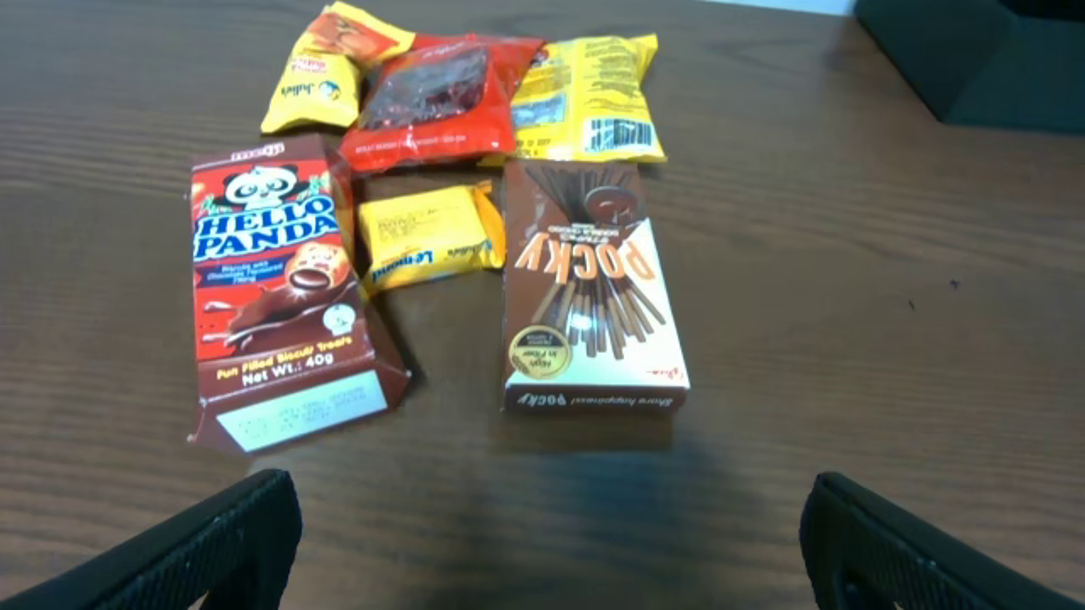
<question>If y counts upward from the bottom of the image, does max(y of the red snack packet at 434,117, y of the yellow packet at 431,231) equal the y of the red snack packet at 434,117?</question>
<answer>yes</answer>
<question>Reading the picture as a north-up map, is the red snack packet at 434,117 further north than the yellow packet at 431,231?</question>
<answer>yes</answer>
